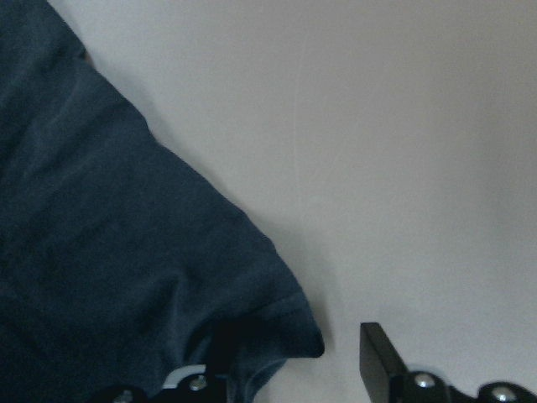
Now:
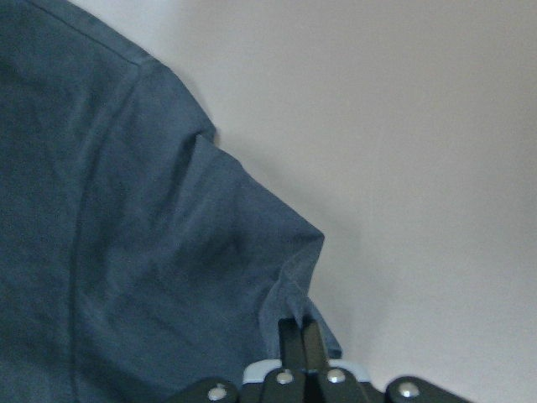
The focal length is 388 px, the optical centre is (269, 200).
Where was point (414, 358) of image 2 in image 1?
[358, 307]
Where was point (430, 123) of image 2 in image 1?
[360, 30]
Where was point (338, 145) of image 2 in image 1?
[251, 61]
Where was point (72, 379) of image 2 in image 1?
out of view
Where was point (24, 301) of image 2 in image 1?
out of view
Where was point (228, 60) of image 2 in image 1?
out of view
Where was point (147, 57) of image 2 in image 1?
out of view
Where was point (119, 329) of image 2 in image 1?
out of view
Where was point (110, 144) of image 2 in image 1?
out of view
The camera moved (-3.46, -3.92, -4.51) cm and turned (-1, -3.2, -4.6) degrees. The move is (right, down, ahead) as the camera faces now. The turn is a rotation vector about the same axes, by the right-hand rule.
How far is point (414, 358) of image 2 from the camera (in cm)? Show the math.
Match in image 1: (358, 307)
Lens distortion: small
With the camera's turn undone = (358, 307) rotated by (1, 3.2, 4.6) degrees = (372, 309)
Parallax in y = 309 − 358 = -49 px
Pixels from centre = 309 − 200 = 109 px
Depth = (focal length × move down − pixels from centre × move ahead) ÷ parallax = (388 × (-3.92) − 109 × (-4.51)) ÷ (-49) = (-1520.96 − (-491.59)) ÷ (-49) = -1029.37 ÷ (-49) = 21.0 cm
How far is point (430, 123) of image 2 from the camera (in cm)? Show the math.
Match in image 1: (360, 30)
Lens distortion: small
With the camera's turn undone = (360, 30) rotated by (1, 3.2, 4.6) degrees = (398, 28)
Parallax in y = 28 − 123 = -95 px
Pixels from centre = 28 − 200 = -172 px
Depth = (focal length × move down − pixels from centre × move ahead) ÷ parallax = (388 × (-3.92) − (-172) × (-4.51)) ÷ (-95) = (-1520.96 − 775.72) ÷ (-95) = -2296.68 ÷ (-95) = 24.2 cm
